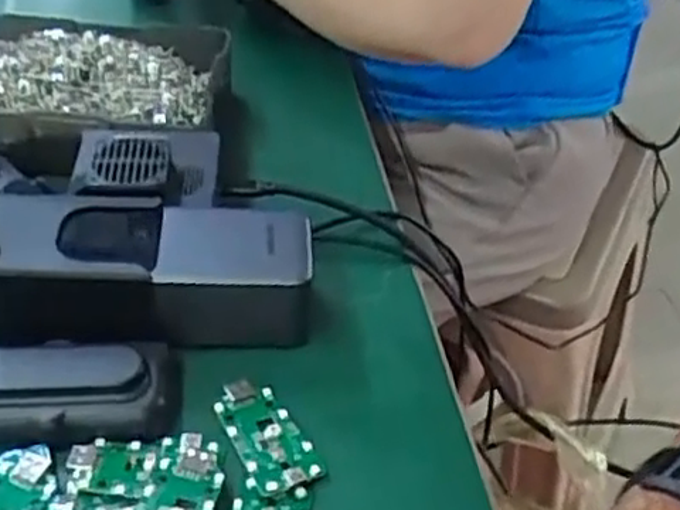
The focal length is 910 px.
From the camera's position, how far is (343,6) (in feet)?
1.918

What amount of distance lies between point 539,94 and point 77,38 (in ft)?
1.190

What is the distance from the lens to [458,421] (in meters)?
0.429

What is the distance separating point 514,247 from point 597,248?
13.1cm

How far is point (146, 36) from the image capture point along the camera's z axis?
1.999 feet

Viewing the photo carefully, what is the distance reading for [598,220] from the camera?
88.5cm

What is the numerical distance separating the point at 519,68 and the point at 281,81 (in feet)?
0.643

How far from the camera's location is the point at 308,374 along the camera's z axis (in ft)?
1.500

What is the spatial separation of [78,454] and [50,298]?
0.076 metres

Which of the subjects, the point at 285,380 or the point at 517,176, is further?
the point at 517,176

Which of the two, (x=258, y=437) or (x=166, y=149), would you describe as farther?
(x=166, y=149)

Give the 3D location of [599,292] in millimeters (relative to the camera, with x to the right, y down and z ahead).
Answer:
(241, 35, 845)

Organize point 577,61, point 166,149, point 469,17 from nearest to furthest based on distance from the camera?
point 166,149 → point 469,17 → point 577,61

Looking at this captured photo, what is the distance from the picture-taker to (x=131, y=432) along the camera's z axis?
0.413m

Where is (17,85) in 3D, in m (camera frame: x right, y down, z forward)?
(-0.202, -0.106, 0.569)

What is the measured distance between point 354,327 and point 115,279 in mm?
129

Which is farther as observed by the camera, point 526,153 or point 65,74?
point 526,153

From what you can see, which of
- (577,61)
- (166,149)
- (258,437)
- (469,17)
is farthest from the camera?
(577,61)

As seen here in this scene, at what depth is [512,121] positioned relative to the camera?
0.738m

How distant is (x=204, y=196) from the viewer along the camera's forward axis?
478 millimetres

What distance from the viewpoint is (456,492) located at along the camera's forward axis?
0.418 metres

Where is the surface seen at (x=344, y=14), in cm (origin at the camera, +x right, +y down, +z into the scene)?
(0.3, -15.5, 58.9)

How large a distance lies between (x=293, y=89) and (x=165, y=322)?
265 mm
